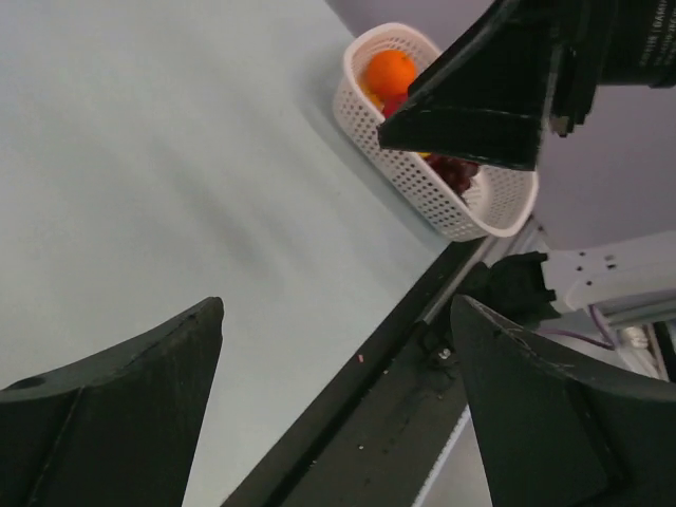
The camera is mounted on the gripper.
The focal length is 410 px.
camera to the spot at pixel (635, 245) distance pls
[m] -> Approximately 0.429 m.
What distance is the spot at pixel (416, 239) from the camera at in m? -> Approximately 0.612 m.
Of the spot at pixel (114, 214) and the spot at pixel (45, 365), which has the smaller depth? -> The spot at pixel (45, 365).
